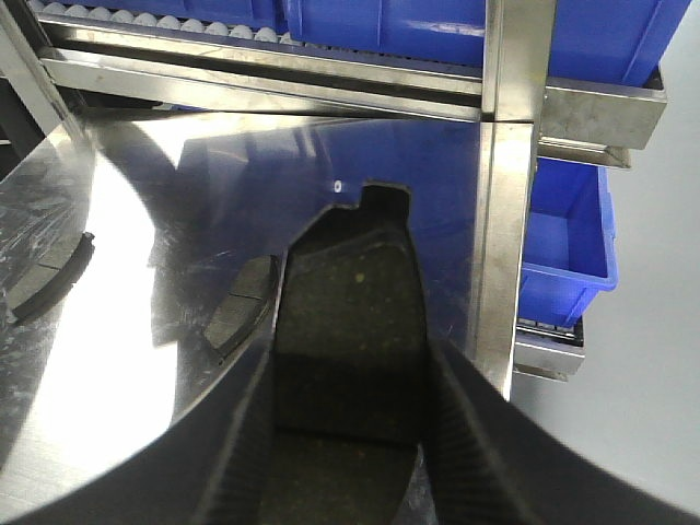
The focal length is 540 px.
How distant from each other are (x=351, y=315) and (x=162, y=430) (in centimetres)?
34.4

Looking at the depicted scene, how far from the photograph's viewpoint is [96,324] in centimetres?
48.8

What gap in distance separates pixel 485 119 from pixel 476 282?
239mm

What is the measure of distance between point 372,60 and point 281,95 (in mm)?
119

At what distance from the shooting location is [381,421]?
116 mm

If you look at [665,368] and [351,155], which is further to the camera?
[665,368]

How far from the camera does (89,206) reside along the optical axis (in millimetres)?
603

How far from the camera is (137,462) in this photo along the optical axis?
7.1 cm

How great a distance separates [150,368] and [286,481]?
367mm

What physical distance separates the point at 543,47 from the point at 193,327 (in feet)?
1.39

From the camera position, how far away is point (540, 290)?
1078mm

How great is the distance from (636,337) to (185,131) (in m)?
1.18

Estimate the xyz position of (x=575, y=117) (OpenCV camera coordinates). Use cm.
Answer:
(26.7, -15.1, 64.5)

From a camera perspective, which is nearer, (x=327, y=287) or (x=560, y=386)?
(x=327, y=287)

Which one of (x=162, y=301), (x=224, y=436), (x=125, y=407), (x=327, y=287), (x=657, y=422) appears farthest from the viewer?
(x=657, y=422)

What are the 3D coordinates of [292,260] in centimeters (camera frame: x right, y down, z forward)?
(-1.2, 0.3, 11.8)

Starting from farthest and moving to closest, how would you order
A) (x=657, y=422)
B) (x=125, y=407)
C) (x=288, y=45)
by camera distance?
1. (x=657, y=422)
2. (x=288, y=45)
3. (x=125, y=407)

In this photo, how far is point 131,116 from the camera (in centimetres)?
72.4

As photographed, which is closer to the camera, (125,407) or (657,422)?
(125,407)

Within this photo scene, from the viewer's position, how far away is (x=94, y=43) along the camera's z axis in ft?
2.39

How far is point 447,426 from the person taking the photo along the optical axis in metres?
0.10

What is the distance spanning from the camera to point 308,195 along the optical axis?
568mm

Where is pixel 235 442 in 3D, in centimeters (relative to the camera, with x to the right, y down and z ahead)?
(-1.6, 2.7, 7.6)
